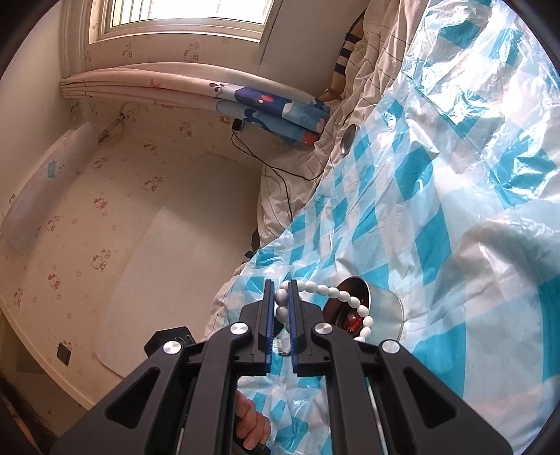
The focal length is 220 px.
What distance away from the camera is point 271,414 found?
30.5cm

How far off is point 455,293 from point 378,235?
0.155 metres

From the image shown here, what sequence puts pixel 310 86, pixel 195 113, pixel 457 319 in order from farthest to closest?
pixel 195 113 → pixel 310 86 → pixel 457 319

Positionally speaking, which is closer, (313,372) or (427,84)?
(313,372)

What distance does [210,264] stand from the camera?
94.4 cm

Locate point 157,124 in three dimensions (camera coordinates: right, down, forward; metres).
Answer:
(-0.838, -0.749, 1.139)

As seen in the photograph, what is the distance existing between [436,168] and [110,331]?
1.127 metres

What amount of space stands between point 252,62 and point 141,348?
1.336m

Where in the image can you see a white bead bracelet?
(355, 302)

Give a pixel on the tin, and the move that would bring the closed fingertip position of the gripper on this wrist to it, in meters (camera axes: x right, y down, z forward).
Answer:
[385,308], offset (0.097, 0.032, 0.049)

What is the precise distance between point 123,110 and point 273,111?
4.100 feet

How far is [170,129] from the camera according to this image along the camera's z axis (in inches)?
45.77

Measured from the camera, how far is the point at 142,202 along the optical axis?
38.94 inches

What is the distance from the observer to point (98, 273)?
737mm

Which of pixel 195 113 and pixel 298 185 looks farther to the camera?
pixel 195 113

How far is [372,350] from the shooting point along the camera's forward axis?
6.8 cm

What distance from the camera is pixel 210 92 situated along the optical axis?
707mm

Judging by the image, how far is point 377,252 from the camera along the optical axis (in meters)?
0.258

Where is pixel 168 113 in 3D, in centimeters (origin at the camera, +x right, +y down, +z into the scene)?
(-71.8, -77.7, 107.3)
